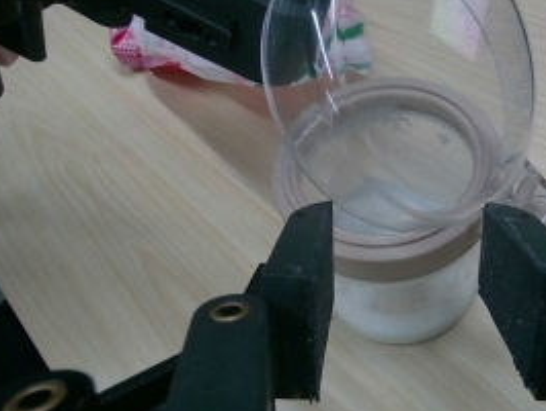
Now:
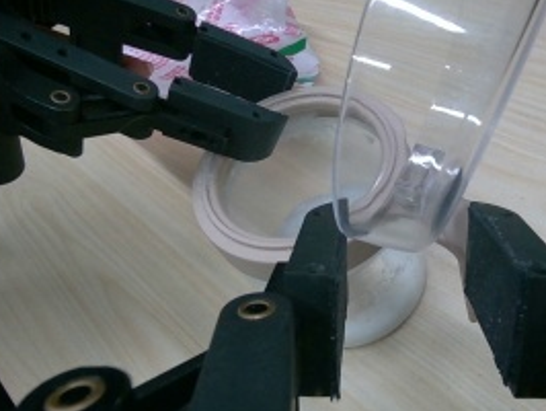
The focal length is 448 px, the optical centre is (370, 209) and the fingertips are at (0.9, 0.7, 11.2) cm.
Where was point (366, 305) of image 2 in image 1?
[418, 305]
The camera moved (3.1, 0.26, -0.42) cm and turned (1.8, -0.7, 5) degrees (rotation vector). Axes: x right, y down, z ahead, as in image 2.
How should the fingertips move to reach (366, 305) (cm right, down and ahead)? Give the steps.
Match in image 1: (418, 305)
Lens distortion: small
Corrected for the turn = (418, 305) rotated by (-1.8, 0.7, -5) degrees = (433, 315)
Parallax in x = 433 − 366 = 67 px
Pixels from centre = 433 − 370 = 63 px
Depth = (focal length × move right − pixels from centre × move ahead) ÷ parallax = (448 × 3.1 − 63 × (-0.42)) ÷ 67 = (1388.8 − (-26.46)) ÷ 67 = 1415.26 ÷ 67 = 21.1 cm
Right of the camera = (x − centre x) × depth ÷ focal length = (366 − 370) × 21.1 ÷ 448 = -0.2 cm
Down from the camera = (y − centre y) × depth ÷ focal length = (305 − 209) × 21.1 ÷ 448 = 4.5 cm
From the fingertips = (right, down, depth) − fingertips = (-0.2, 4.5, 21.1) − (0.9, 0.7, 11.2) = (-1.1, 3.8, 9.9) cm
Between the fingers? no
